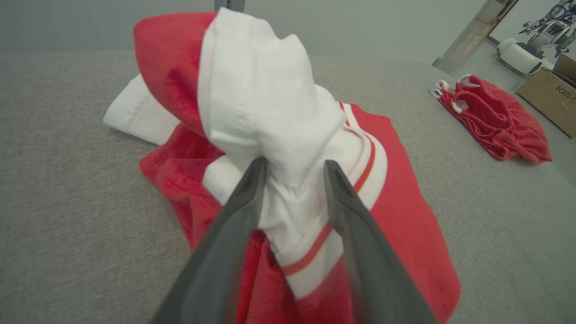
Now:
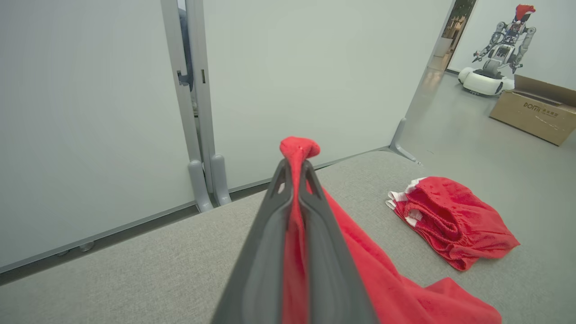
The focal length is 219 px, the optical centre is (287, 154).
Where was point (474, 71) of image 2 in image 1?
[517, 43]
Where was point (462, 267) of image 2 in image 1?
[501, 155]
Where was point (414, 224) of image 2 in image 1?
[459, 111]
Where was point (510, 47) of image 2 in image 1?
[565, 27]
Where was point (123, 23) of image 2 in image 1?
out of view
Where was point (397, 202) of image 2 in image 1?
[444, 91]
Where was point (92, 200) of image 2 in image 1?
[103, 42]
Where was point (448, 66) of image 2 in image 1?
[490, 34]
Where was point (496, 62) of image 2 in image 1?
[544, 39]
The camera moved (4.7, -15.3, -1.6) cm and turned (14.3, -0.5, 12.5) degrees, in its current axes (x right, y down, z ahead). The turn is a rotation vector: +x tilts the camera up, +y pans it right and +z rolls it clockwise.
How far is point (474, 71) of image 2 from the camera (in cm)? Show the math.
In image 1: (517, 43)
Lens distortion: too large to triangulate
Estimated depth ≈ 259.3 cm
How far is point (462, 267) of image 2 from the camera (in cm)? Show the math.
In image 1: (501, 155)
Lens distortion: too large to triangulate
Estimated depth ≈ 30.3 cm
